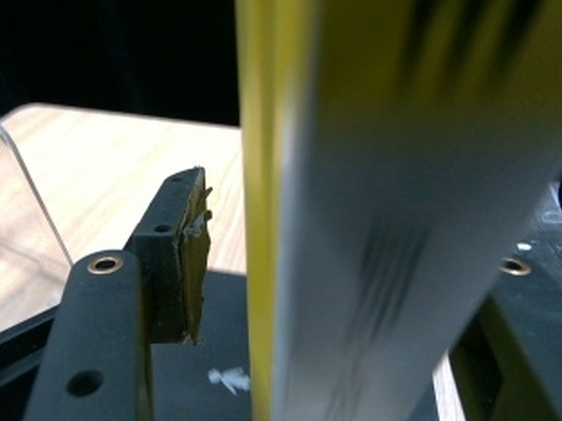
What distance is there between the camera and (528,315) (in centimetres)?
6.5

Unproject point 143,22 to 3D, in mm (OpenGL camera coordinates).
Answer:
(-401, 547, -1108)

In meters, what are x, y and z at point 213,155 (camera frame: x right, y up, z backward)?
(-0.080, 0.064, -0.455)

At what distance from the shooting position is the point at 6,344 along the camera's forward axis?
0.212ft

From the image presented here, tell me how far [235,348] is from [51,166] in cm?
34.0

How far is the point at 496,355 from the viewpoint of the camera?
0.064 m

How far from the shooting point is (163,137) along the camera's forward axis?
0.482 m

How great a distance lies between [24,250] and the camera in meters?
0.305

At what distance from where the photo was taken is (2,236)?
307mm

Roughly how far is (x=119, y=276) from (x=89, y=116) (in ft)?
1.749

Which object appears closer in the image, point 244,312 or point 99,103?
point 244,312

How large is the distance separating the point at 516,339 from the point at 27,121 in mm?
609

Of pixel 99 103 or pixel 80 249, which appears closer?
pixel 80 249

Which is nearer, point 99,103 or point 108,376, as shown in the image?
point 108,376

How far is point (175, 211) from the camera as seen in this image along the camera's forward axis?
0.087 m

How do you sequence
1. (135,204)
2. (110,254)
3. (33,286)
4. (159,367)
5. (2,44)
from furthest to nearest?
1. (2,44)
2. (135,204)
3. (33,286)
4. (159,367)
5. (110,254)

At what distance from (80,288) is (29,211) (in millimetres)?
241

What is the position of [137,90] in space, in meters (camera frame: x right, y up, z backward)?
(-0.479, 0.400, -1.273)

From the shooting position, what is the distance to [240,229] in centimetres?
36.0

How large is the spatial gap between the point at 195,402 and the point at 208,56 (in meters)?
1.067

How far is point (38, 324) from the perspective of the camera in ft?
0.226

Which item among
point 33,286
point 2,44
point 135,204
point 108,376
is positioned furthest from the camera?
point 2,44

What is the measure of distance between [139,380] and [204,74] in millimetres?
1196
